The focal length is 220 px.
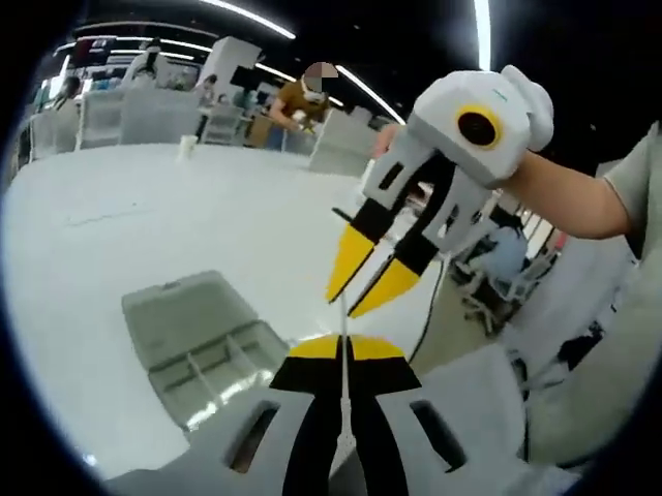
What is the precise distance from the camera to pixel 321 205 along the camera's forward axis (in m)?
0.778

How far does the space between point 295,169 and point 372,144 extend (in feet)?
2.381

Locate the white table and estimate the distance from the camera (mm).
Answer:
(155, 218), 339 mm

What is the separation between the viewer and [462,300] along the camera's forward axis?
233.7cm

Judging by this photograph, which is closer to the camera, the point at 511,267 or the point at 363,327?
the point at 363,327

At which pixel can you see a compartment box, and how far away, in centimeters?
[201,346], 18.0 centimeters

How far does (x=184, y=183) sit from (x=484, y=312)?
2.846 meters

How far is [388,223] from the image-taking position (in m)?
0.134

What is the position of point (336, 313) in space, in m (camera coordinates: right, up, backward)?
(-0.007, -0.126, -0.366)

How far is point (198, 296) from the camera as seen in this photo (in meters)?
0.252

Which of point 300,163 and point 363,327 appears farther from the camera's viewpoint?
point 300,163

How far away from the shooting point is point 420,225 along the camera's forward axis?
134 millimetres

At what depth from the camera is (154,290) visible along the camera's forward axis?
21.0 cm

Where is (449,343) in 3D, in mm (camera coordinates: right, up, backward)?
(929, -880, -1562)

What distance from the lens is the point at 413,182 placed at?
0.144m

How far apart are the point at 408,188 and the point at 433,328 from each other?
1.888 metres

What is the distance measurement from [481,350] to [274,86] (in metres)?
5.303

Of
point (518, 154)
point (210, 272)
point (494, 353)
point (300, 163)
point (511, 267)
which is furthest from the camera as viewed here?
point (511, 267)

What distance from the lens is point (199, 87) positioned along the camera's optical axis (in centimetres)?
223.0
